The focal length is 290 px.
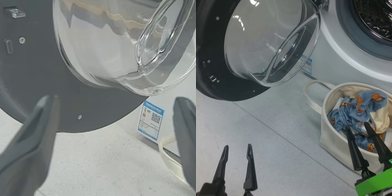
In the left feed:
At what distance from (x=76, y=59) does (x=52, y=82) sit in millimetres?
41

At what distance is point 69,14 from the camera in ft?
1.081

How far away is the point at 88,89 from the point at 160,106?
0.411 meters

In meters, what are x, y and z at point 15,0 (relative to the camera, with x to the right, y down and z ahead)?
(-0.080, -0.095, 0.279)

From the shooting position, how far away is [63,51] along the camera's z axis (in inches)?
14.19

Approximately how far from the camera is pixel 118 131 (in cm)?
93.4

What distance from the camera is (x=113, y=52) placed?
1.148 ft

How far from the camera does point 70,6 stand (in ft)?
1.064

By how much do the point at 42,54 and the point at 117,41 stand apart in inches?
3.49

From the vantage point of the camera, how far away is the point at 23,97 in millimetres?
345

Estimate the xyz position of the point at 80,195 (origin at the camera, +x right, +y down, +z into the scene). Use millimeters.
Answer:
(-40, 235, 721)

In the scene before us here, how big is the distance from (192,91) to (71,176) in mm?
379

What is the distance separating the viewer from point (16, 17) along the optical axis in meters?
0.289

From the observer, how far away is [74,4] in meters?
0.324

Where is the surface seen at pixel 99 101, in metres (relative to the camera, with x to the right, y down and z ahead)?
(0.002, 0.006, 0.472)

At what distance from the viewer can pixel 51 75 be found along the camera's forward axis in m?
0.363
